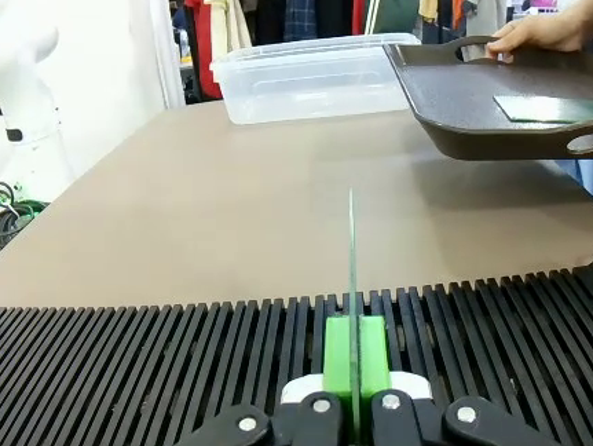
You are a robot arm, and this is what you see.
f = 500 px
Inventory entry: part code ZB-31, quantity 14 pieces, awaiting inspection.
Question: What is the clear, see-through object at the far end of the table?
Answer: A plastic storage bin

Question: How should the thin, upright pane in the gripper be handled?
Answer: Hold it gently but securely and avoid knocking or bending it, since it looks thin and may break.

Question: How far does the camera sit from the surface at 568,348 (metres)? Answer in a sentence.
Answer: I'd say 0.223 m.

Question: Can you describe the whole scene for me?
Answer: A gripper is at work over a brown table with a black slatted surface along its near edge. A person's hand holds something dark at the upper right, and more items sit at the far end of the table. Clothes hang in the background.

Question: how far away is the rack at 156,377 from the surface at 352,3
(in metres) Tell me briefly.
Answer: About 1.799 m, straight-line.

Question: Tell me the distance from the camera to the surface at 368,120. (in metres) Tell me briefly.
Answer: 0.711 m.

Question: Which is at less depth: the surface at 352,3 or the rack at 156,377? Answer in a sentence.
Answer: I'd say the rack at 156,377.

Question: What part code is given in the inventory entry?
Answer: The part code is ZB-31.

